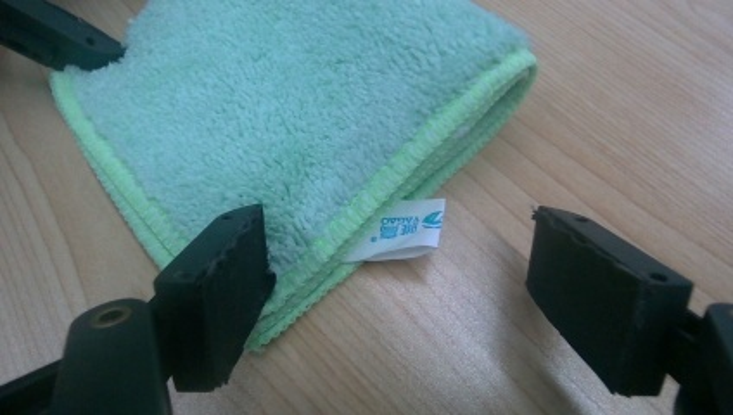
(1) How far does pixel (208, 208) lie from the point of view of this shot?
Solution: 0.10m
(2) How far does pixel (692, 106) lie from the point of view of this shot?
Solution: 0.13m
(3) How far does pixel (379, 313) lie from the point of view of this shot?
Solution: 0.10m
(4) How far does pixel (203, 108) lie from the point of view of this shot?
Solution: 0.11m
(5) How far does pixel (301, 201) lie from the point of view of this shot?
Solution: 0.09m
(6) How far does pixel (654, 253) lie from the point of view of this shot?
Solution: 0.11m
